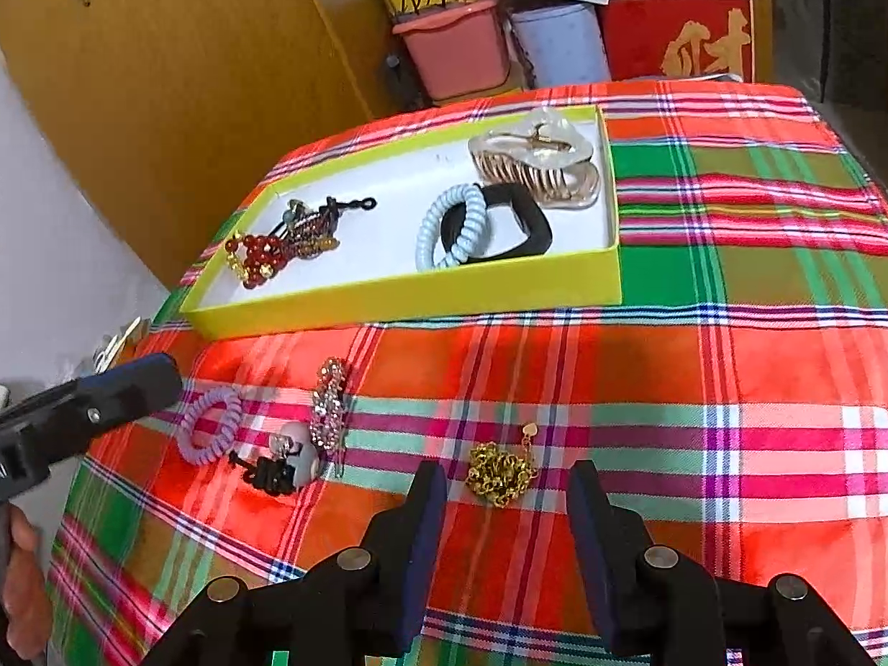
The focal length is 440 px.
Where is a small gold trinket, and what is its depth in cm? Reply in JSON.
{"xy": [499, 477], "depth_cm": 16.0}
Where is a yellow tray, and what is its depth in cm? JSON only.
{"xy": [568, 278], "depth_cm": 18.2}
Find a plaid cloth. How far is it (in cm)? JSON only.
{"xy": [784, 392], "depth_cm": 14.7}
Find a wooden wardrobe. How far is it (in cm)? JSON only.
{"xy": [232, 64], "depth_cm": 53.0}
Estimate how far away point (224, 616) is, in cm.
5.8
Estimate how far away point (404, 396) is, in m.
0.194
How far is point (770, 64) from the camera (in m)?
0.894
